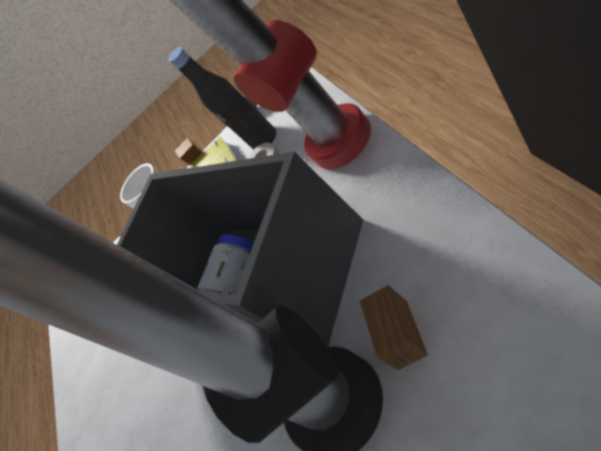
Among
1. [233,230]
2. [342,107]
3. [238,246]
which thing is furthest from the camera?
[233,230]

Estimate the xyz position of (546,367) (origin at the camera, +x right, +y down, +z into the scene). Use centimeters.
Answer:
(24.2, 14.0, 50.9)

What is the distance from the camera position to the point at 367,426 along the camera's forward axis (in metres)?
0.567

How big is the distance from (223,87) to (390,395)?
56.9 cm

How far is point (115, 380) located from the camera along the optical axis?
0.906 metres

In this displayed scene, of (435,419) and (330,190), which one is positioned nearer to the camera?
(435,419)

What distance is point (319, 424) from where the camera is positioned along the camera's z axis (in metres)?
0.568

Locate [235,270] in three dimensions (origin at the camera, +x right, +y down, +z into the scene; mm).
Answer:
(-96, 66, 775)

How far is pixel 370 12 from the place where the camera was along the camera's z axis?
2485mm

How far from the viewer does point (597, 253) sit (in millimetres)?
1322

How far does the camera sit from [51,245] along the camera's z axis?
340mm

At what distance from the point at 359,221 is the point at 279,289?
7.40 inches

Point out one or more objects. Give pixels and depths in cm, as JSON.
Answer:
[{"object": "bottle", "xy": [225, 101], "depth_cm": 89.9}, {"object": "block", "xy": [392, 328], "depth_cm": 57.3}, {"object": "jar", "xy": [225, 265], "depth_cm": 77.4}]

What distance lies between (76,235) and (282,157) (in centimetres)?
32.7

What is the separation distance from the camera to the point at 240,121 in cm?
93.1

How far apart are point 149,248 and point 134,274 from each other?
1.439ft

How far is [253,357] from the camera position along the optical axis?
471 millimetres
